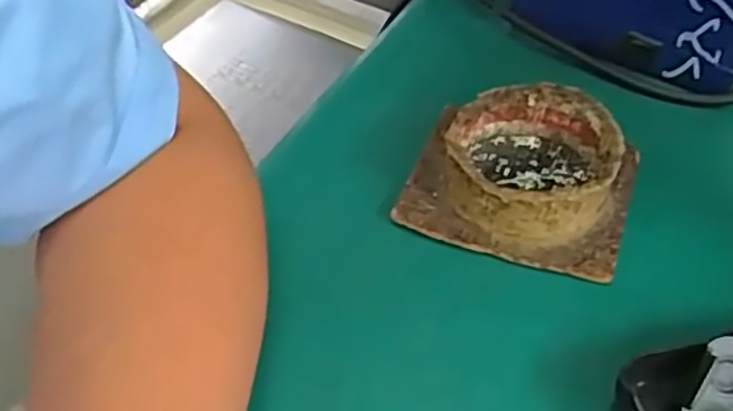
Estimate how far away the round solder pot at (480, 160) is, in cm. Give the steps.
Endpoints: (420, 154), (628, 206)
True size ≈ 10.9 cm
Size in the image = √((628 - 420)² + (206 - 154)²) = 214 px
Focal length ≈ 760 px
Distance = focal length · true size / size in the image = 760 · 10.9 / 214 = 38.7 cm
